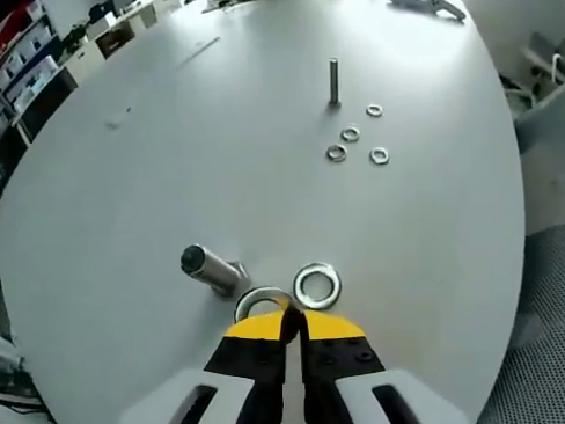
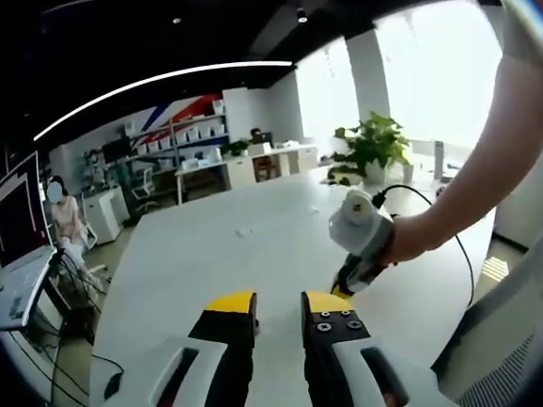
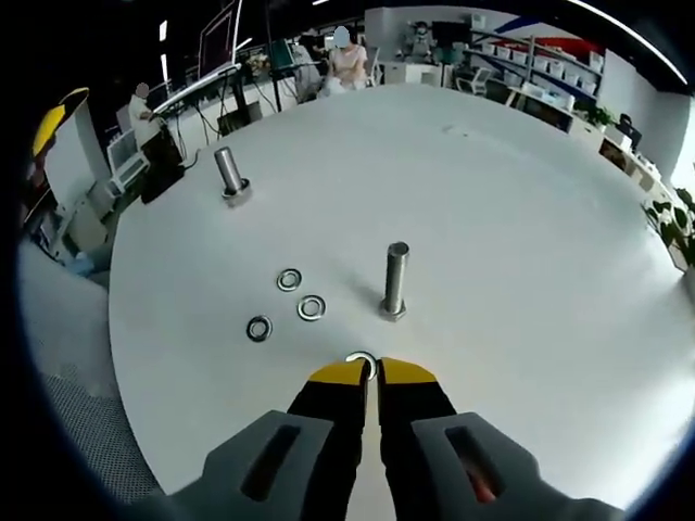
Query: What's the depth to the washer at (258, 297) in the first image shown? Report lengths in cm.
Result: Its depth is about 13.2 centimeters.
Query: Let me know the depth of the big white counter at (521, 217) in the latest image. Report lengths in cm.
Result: Around 19.6 centimeters.
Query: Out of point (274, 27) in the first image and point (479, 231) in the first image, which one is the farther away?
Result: Point (274, 27) in the first image is farther.
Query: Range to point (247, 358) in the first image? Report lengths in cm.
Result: I'd say 7.0 centimeters.
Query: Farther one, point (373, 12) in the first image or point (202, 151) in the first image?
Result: Probably point (373, 12) in the first image.
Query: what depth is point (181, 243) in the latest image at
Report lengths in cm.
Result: Maybe 19.4 centimeters.
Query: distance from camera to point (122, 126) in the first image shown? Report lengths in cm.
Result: I'd estimate 32.0 centimeters.
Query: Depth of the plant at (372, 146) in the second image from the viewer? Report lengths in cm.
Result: The camera is 83.2 centimeters from the plant at (372, 146) in the second image.
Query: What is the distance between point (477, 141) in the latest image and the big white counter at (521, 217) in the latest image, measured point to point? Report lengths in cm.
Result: My estimate is 20.1 centimeters.
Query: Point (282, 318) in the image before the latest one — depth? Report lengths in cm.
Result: Its depth is about 30.0 centimeters.
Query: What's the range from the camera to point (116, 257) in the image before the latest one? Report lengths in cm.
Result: I'd estimate 211.5 centimeters.
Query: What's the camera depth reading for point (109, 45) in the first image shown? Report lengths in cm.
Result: 228.2 centimeters from the camera.
